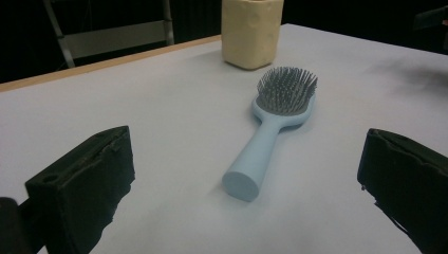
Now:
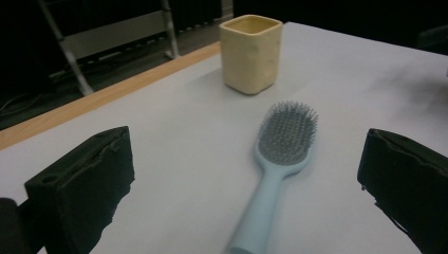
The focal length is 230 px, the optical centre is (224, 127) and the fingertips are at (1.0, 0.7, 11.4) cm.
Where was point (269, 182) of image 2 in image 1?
[266, 128]
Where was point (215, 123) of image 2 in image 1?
[211, 88]
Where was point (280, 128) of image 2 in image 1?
[279, 84]
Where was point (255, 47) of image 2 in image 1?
[256, 15]
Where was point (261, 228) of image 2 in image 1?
[259, 159]
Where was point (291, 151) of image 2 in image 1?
[290, 104]
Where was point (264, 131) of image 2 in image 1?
[263, 87]
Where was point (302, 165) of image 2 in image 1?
[302, 118]
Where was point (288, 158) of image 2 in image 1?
[287, 109]
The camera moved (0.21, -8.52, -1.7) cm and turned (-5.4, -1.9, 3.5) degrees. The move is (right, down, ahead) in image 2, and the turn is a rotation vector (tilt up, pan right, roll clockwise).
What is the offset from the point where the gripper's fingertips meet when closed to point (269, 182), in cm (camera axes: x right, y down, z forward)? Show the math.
Same point in image 1: (266, 128)
Lens distortion: small
Without the rotation = (266, 128) rotated by (5.4, 1.9, -3.5) degrees = (273, 103)
Shift in y = 103 − 182 = -79 px
Pixels from centre = 103 − 127 = -24 px
Depth = (focal length × move down − pixels from centre × move ahead) ÷ shift = (230 × (-8.52) − (-24) × (-1.7)) ÷ (-79) = (-1959.6 − 40.8) ÷ (-79) = -2000.4 ÷ (-79) = 25.3 cm
Right of the camera = (x − centre x) × depth ÷ focal length = (269 − 224) × 25.3 ÷ 230 = 5.0 cm
Down from the camera = (y − centre y) × depth ÷ focal length = (182 − 127) × 25.3 ÷ 230 = 6.0 cm
Offset = (right, down, depth) − fingertips = (5.0, 6.0, 25.3) − (1.0, 0.7, 11.4) = (4.0, 5.3, 13.9) cm
Would the fingertips close on that exact spot? no
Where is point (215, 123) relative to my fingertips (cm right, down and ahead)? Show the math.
Same point in image 1: (211, 88)
Lens distortion: small
Without the rotation = (211, 88) rotated by (5.4, 1.9, -3.5) degrees = (215, 66)
Shift in y = 66 − 123 = -57 px
Pixels from centre = 66 − 127 = -61 px
Depth = (focal length × move down − pixels from centre × move ahead) ÷ shift = (230 × (-8.52) − (-61) × (-1.7)) ÷ (-57) = (-1959.6 − 103.7) ÷ (-57) = -2063.3 ÷ (-57) = 36.2 cm
Right of the camera = (x − centre x) × depth ÷ focal length = (215 − 224) × 36.2 ÷ 230 = -1.4 cm
Down from the camera = (y − centre y) × depth ÷ focal length = (123 − 127) × 36.2 ÷ 230 = -0.6 cm
Offset = (right, down, depth) − fingertips = (-1.4, -0.6, 36.2) − (1.0, 0.7, 11.4) = (-2.4, -1.3, 24.8) cm
Would the fingertips close on that exact spot? no
